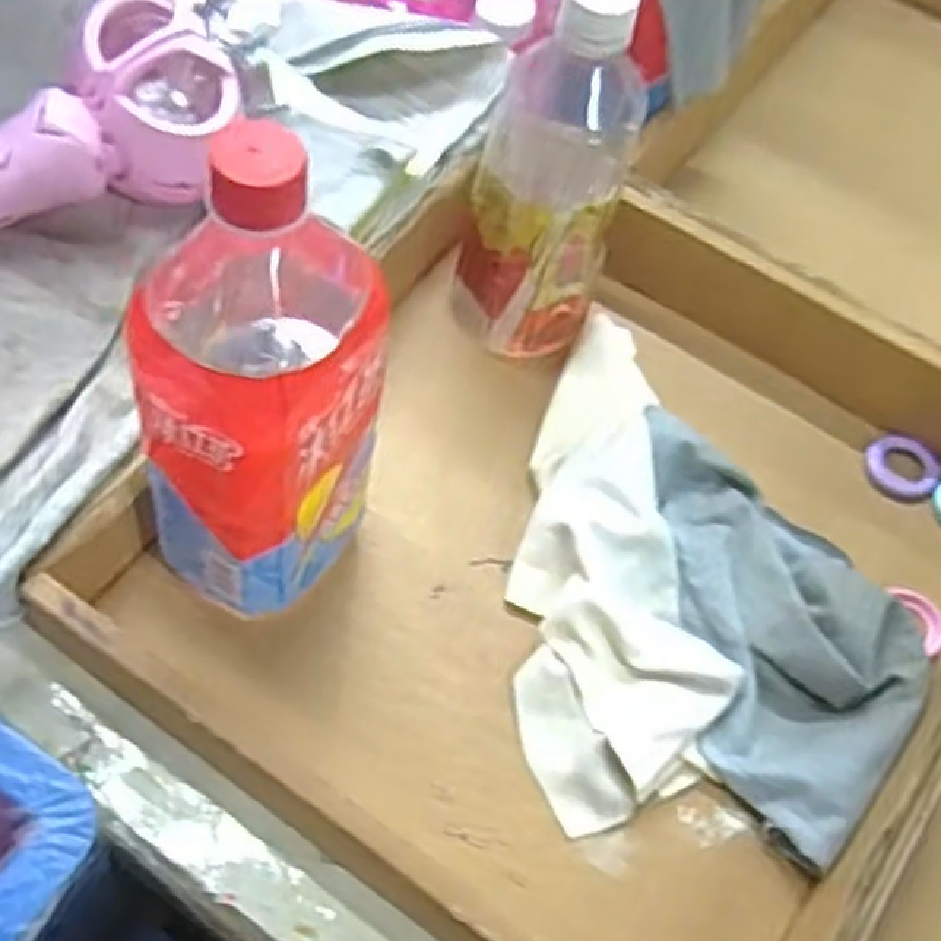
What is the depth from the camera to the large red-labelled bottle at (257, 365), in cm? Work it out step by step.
Opposite edges: (273, 120), (235, 613)
Physical span parallel to the image plane ≈ 19.1 cm
Span in the image = √((273 - 235)² + (613 - 120)²) = 494 px
Focal length ≈ 1050 px
Depth = focal length × physical span / span in the image = 1050 × 19.1 / 494 = 40.6 cm
